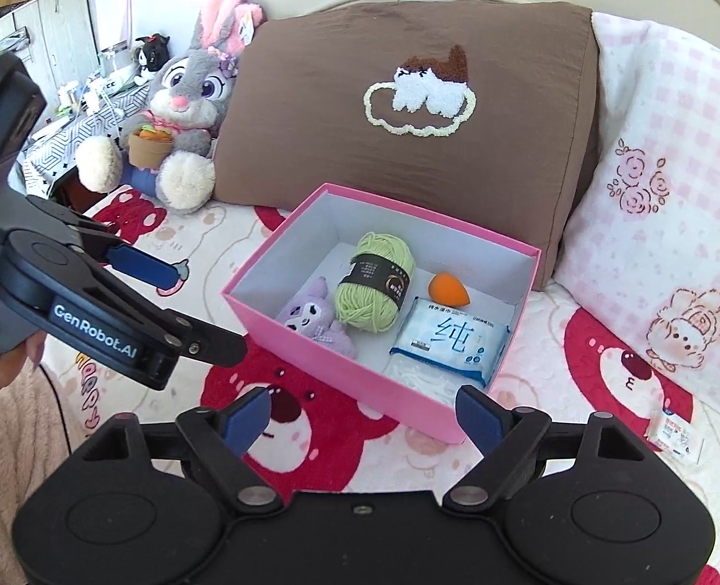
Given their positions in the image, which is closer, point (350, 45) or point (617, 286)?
point (617, 286)

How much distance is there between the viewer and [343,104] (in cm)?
45.0

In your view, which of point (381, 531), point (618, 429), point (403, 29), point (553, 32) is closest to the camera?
point (381, 531)

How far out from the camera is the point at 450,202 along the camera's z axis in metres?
0.416

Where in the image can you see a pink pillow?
[668, 218]

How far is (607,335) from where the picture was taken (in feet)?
1.276

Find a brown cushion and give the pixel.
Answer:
(413, 113)

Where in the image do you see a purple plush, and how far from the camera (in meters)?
[314,323], 0.415 meters

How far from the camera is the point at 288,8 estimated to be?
53.7 cm

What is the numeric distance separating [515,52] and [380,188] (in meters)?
0.251

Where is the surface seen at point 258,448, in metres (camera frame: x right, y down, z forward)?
(-0.112, 0.171, 0.358)

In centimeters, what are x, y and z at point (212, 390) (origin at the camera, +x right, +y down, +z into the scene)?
(-18.4, 12.0, 40.8)

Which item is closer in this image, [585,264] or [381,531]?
[381,531]

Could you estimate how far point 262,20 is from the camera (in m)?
0.571

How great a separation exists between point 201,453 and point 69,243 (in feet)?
0.469

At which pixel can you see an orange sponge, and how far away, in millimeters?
[447,290], 430 millimeters

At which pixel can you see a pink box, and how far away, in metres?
[346, 363], 0.312 metres

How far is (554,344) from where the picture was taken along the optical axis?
394mm

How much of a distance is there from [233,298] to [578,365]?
1.340 ft

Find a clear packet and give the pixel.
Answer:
(418,377)

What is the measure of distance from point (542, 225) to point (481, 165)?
0.101m

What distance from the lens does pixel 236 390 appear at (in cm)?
40.6

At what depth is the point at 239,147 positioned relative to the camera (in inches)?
22.85
